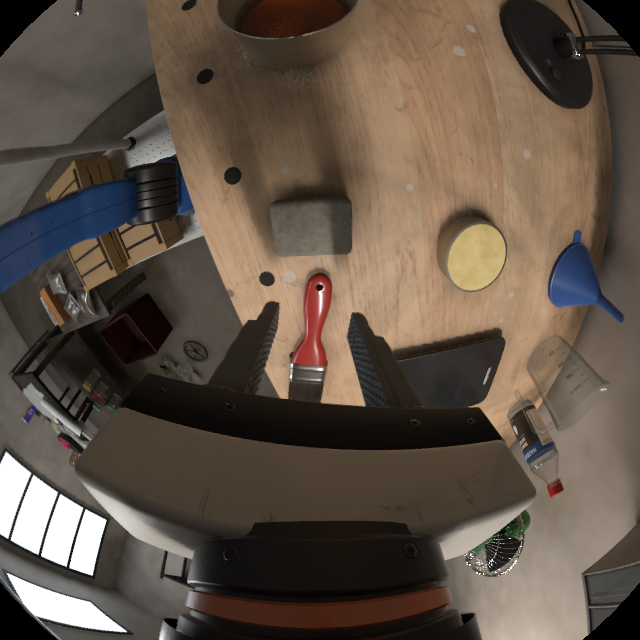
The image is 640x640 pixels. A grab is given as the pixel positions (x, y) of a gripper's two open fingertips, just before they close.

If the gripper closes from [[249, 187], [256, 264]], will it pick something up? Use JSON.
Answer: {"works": false, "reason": "misses"}

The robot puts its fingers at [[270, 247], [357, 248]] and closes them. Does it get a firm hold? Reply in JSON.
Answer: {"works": true}

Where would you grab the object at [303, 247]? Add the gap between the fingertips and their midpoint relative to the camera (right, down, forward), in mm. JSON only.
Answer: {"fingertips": [[309, 185], [314, 259]], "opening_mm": 77, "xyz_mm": [-8, -94, 232]}

